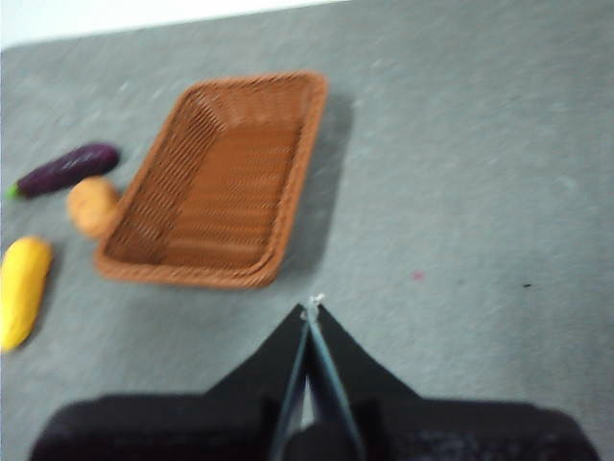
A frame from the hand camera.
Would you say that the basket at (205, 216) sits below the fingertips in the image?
No.

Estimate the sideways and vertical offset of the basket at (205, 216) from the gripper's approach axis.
12.2 centimeters to the left, 9.2 centimeters down.

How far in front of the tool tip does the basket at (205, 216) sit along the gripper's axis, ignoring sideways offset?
About 34.7 centimeters.

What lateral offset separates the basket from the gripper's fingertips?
12.2 centimeters to the left.

